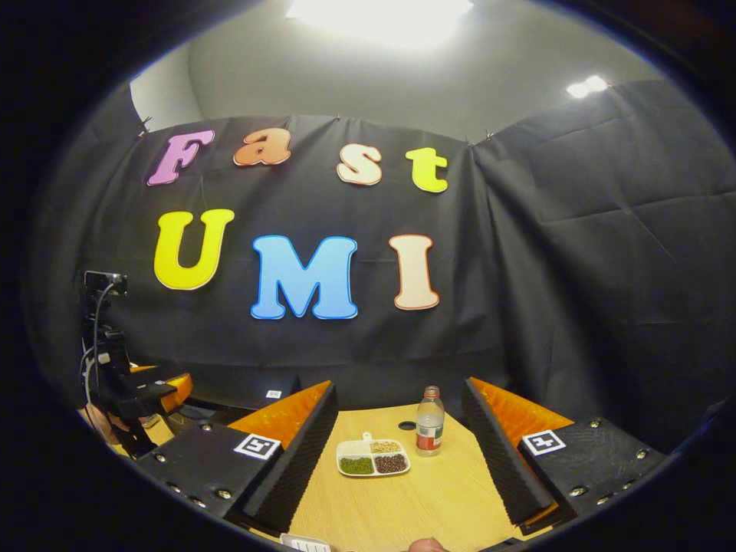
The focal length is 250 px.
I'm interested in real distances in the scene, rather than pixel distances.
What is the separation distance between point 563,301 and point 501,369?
0.39 m

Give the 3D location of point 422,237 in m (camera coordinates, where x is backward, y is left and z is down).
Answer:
(-0.847, -0.189, -0.157)

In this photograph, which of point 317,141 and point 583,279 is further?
point 317,141

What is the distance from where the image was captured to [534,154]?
731mm

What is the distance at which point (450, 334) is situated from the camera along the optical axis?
0.80m

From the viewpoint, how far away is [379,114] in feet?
3.67

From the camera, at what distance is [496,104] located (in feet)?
3.25

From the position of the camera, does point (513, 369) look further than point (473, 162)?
No

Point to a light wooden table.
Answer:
(402,498)

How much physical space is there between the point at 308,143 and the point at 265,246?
503mm

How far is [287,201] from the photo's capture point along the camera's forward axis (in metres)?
0.78

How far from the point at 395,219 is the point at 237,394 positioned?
2.501 ft

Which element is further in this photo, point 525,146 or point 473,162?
point 473,162

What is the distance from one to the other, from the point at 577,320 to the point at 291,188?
1.08m

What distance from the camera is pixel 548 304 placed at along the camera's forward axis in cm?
66.5

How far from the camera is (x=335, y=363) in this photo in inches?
28.11

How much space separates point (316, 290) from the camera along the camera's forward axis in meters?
0.75

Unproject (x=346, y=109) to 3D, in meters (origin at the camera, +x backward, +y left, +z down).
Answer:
(-1.103, 0.157, -1.081)

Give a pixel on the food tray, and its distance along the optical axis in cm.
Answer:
(372, 458), 39.8 cm
